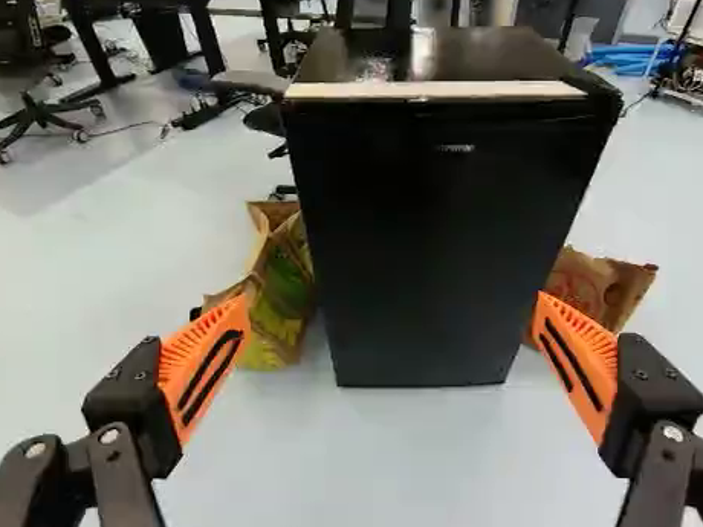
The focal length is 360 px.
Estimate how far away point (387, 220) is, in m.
0.600
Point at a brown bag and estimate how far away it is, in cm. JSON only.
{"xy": [602, 284], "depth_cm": 94.6}
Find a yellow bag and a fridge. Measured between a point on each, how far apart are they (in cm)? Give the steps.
Yellow bag: pixel (278, 301), depth: about 103.5 cm
Fridge: pixel (434, 301), depth: about 74.2 cm
Gap in the image plane: about 41.0 cm
Depth gap = 103.5 - 74.2 = 29.3 cm
Distance = sqrt(gap in the image plane^2 + depth gap^2) = sqrt(41.0^2 + 29.3^2) = 50.4 cm
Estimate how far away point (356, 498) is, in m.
0.800
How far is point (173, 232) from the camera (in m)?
1.469
